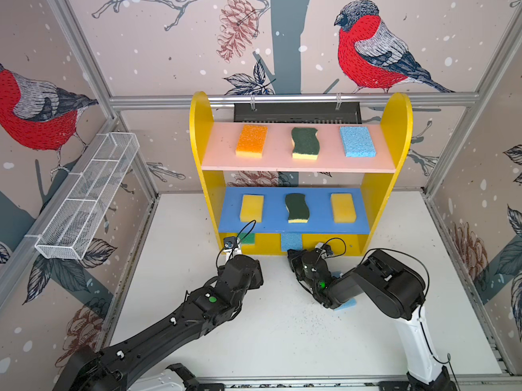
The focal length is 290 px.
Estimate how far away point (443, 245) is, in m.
1.066
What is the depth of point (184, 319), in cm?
53.0
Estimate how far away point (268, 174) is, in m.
1.218
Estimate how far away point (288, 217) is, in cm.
94.0
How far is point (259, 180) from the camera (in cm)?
124.3
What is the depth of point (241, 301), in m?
0.644
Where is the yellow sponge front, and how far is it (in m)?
(344, 209), 0.962 m
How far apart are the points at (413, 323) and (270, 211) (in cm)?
53.3
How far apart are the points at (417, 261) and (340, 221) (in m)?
0.377
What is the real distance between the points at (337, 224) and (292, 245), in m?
0.187
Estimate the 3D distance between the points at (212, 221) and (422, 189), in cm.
92.7
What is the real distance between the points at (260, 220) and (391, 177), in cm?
41.2
